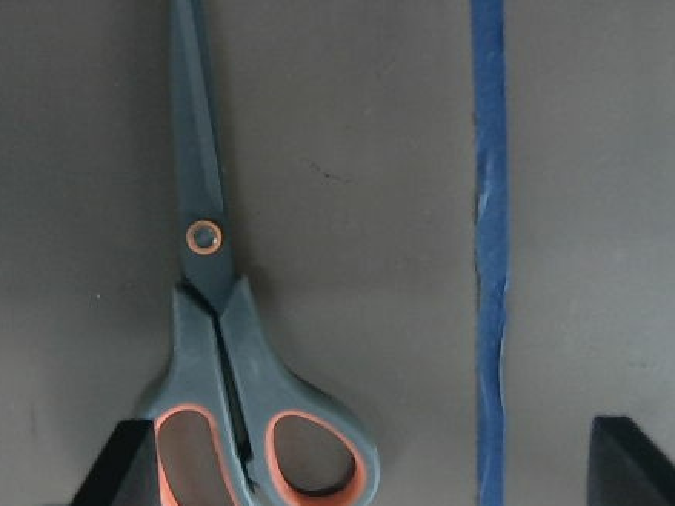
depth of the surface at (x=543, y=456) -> 10.0 inches
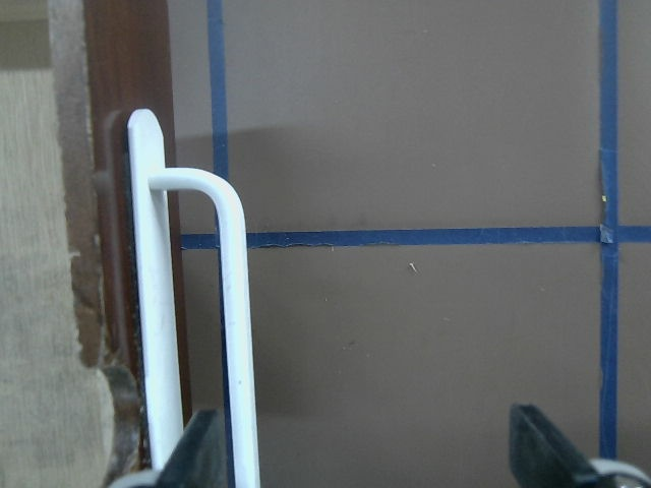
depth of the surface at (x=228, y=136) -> 12.0 inches
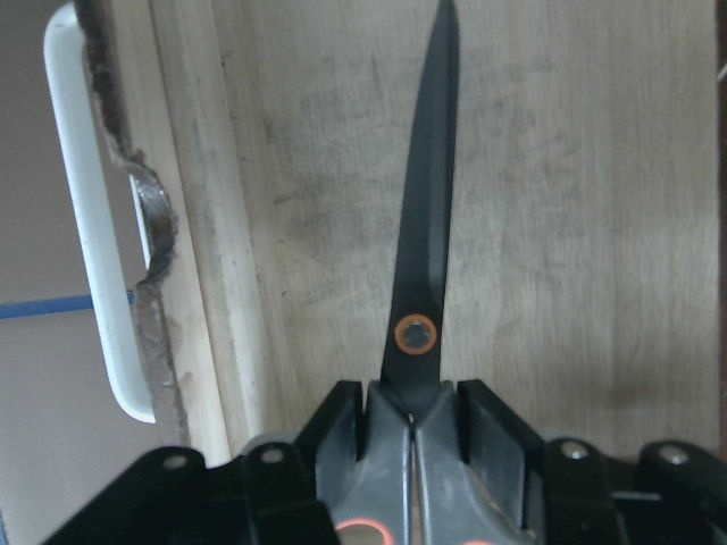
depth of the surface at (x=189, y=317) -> 7.6 inches
